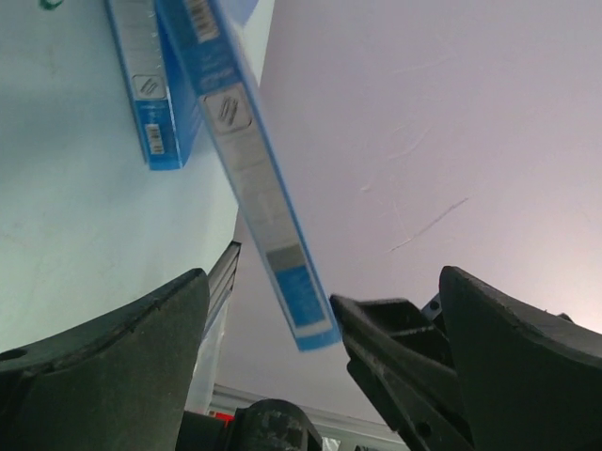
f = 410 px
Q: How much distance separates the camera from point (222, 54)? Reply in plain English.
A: From the lens, point (222, 54) is about 13.5 centimetres away.
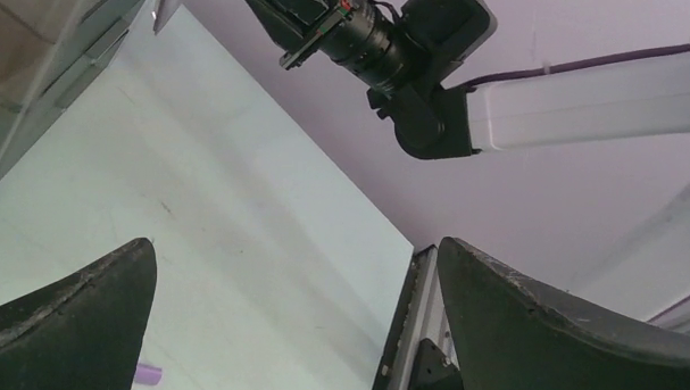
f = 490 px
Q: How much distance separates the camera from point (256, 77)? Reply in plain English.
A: From the lens, point (256, 77) is about 74.4 centimetres away.
